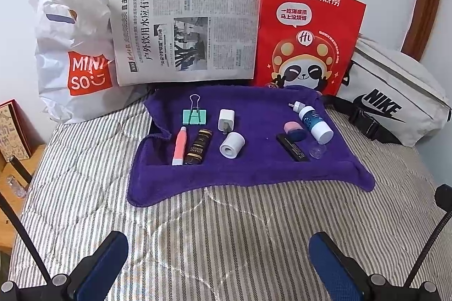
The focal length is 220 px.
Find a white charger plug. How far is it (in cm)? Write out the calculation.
Position in the image: (226, 121)
Edge pixels: (224, 134), (227, 109)
Span in the image = sqrt((227 - 224)^2 + (134 - 109)^2) = 25 px
Physical span ≈ 4.5 cm
Distance from the camera = focal length * physical span / span in the image = 220 * 4.5 / 25 = 39.6 cm
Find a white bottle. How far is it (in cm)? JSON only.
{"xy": [315, 121], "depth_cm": 36.5}
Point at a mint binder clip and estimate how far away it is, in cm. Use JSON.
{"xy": [194, 116], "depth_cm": 38.1}
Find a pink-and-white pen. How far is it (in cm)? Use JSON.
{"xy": [178, 146], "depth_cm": 33.5}
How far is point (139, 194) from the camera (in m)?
0.282
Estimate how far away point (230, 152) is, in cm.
33.6
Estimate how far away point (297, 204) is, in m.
0.299
